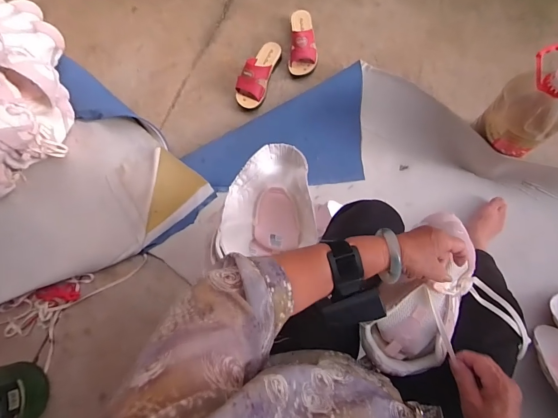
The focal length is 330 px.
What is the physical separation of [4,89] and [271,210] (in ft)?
2.617

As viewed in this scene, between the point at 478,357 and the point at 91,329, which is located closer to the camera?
the point at 478,357

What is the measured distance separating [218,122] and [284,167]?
58.7 cm

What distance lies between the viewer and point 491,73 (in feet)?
3.163

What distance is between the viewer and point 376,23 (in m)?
1.088

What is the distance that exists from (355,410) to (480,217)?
734mm

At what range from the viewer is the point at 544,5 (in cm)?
105.9

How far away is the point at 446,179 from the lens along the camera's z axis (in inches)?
34.66

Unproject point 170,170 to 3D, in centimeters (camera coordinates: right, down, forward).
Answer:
(-30.0, -10.8, 97.2)

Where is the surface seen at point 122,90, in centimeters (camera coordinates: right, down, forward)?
(-48.9, -37.3, 110.5)

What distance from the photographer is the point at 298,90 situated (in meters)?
1.043

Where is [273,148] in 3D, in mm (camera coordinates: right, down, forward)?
(-7, -94, 519)

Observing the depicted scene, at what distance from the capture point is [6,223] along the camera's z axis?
3.392 ft

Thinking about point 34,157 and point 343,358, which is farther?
point 34,157

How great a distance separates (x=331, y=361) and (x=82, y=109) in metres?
0.988

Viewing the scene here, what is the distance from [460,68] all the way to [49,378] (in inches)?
58.70

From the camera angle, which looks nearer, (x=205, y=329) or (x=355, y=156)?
(x=205, y=329)

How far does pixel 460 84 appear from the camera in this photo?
1.063 meters

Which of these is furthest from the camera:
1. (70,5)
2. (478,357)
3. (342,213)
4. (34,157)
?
(70,5)

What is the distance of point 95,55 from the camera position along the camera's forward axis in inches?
44.19

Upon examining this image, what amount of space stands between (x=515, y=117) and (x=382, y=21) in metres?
0.601

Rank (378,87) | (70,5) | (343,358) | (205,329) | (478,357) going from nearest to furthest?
1. (205,329)
2. (478,357)
3. (343,358)
4. (378,87)
5. (70,5)

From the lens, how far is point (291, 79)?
1.052 m
